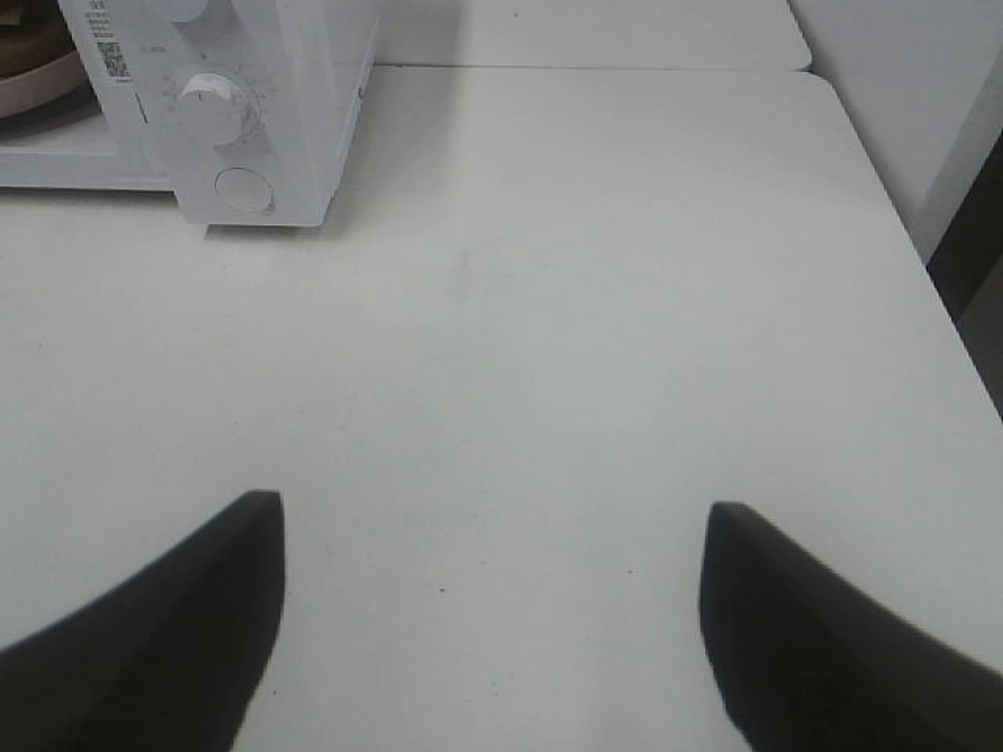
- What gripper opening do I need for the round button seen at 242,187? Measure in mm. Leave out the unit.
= 35
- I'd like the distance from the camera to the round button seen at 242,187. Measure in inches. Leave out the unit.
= 19.7
